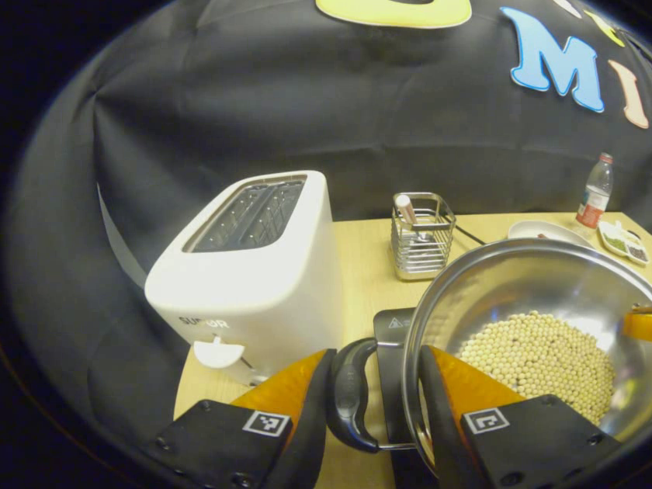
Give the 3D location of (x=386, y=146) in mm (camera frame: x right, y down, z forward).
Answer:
(103, -204, 409)

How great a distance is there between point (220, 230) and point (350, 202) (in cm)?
31.6

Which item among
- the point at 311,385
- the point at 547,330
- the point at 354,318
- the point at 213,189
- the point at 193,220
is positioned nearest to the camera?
the point at 311,385

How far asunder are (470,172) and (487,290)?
0.36 m

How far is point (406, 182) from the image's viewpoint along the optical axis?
0.45 m

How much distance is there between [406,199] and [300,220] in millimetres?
116

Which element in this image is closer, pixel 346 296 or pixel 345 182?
pixel 346 296

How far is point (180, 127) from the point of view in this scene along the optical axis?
0.36m

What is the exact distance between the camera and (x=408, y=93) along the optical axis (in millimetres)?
348

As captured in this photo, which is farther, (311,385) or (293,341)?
(293,341)

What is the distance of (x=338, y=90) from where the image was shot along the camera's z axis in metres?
0.35

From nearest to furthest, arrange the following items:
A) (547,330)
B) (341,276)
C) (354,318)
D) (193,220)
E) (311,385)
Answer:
1. (311,385)
2. (547,330)
3. (193,220)
4. (354,318)
5. (341,276)

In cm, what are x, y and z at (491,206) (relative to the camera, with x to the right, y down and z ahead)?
(37.3, -10.1, 46.7)

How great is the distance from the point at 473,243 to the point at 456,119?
27.6cm

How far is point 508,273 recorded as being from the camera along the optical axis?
181 mm

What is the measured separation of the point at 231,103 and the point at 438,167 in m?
0.41

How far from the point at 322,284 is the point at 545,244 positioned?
217 millimetres

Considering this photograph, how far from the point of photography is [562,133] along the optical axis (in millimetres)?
323

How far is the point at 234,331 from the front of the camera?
0.455ft

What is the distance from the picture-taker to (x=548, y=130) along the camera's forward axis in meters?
0.33

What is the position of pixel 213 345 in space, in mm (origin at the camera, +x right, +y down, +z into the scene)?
(-79, 75, 142)

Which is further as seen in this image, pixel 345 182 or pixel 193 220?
pixel 345 182

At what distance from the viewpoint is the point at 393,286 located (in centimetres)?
34.6
